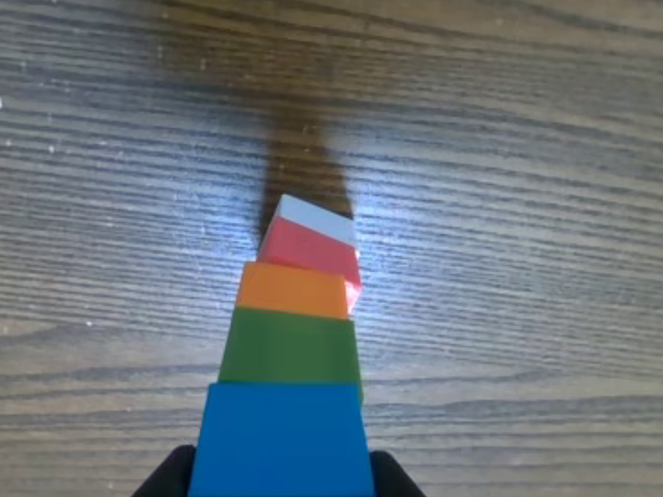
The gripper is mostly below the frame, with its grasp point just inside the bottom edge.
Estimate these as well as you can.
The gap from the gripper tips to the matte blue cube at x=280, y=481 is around 0.7 inches.
